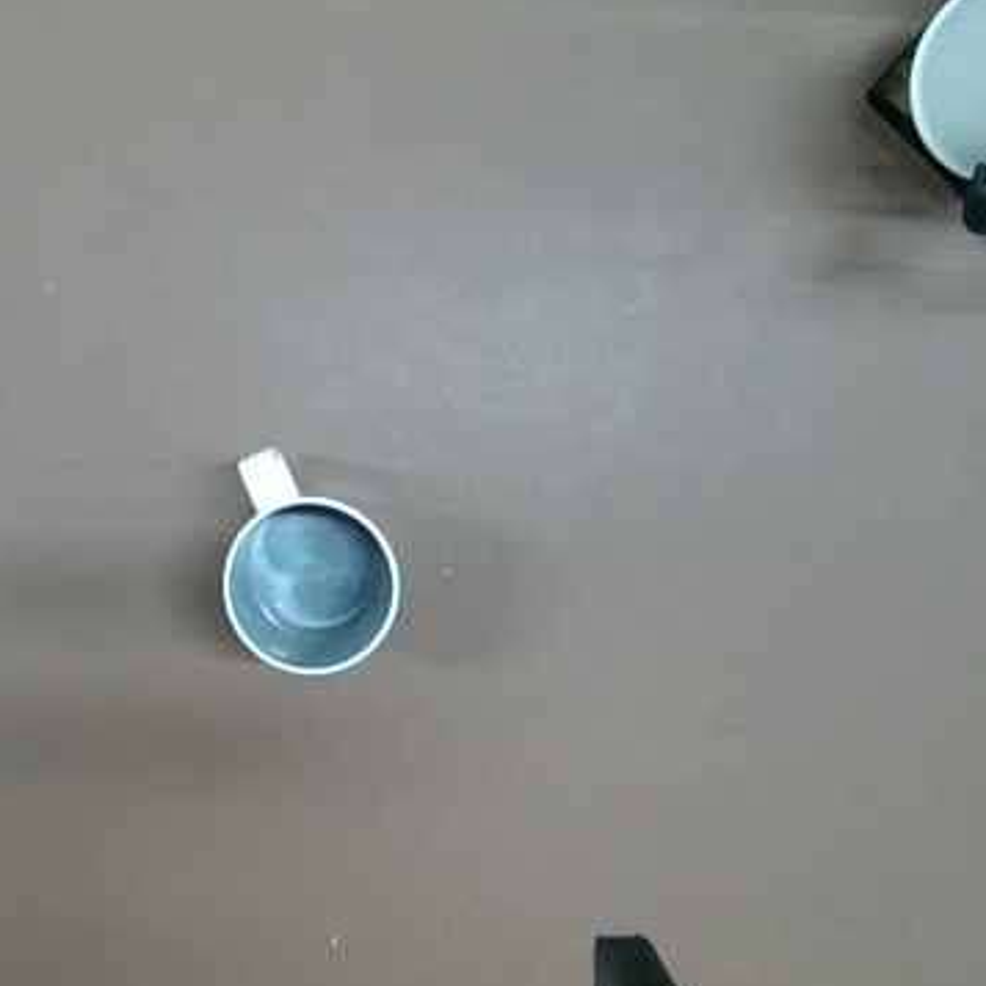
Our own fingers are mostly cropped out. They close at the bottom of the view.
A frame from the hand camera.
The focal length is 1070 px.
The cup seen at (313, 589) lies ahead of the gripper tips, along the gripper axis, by 42cm.
